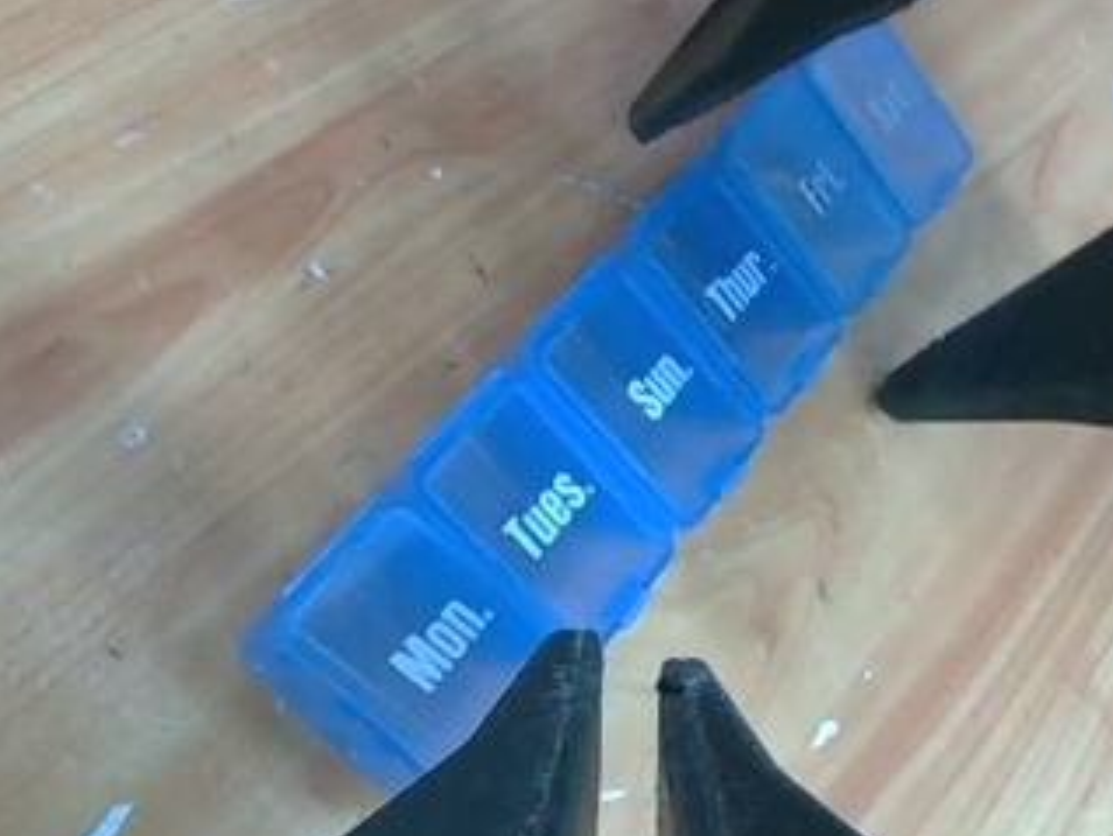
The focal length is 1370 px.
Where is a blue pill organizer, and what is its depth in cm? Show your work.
Position in the image: (533, 519)
Edge pixels: (542, 323), (722, 494)
Size in pixels = sqrt((722 - 542)^2 + (494 - 323)^2) = 248 px
Physical size ≈ 3.9 cm
Distance = focal length * physical size / size in pixels = 1370 * 3.9 / 248 = 21.5 cm
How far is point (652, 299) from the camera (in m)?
0.217
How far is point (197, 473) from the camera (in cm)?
19.5
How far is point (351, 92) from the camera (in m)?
0.221
